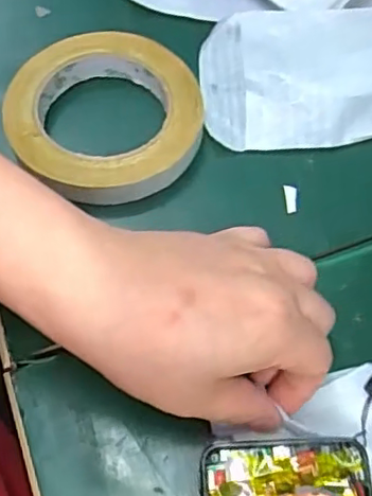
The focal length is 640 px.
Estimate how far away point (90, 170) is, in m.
0.370
